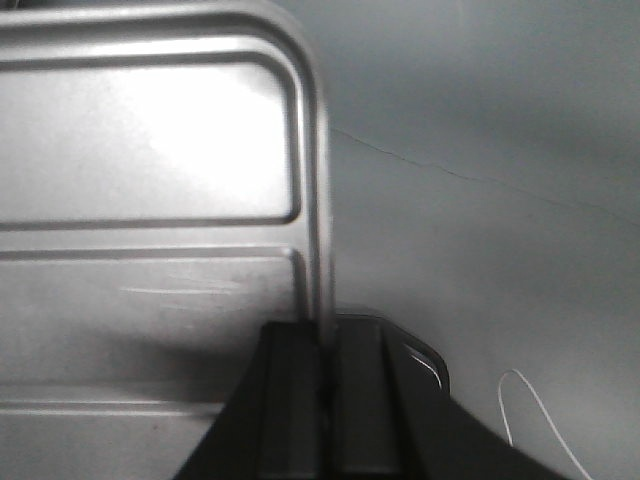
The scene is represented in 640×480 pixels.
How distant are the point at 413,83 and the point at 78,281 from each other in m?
0.938

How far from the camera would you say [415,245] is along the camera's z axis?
3.278 ft

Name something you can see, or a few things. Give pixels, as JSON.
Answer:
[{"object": "thin white wire", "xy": [544, 412]}]

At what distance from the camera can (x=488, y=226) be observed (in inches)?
38.69

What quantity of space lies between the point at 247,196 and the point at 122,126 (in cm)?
3.2

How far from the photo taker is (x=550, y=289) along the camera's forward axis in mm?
986

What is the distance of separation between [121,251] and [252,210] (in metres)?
0.031

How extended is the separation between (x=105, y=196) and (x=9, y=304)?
1.36 inches

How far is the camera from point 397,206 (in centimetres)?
99.7

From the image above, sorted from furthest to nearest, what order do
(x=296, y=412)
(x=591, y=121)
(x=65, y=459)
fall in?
(x=591, y=121) > (x=65, y=459) > (x=296, y=412)

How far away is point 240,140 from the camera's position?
11.3cm

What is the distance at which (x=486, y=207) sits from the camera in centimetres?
98.0

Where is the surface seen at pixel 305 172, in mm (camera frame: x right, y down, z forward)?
(-3, -12, 113)

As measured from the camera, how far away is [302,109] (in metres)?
0.109

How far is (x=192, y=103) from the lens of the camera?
0.111m

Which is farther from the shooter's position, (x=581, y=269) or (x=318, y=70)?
(x=581, y=269)

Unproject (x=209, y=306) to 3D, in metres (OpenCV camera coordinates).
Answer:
(-0.026, 0.019, 0.115)

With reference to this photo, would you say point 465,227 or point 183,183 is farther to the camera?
point 465,227
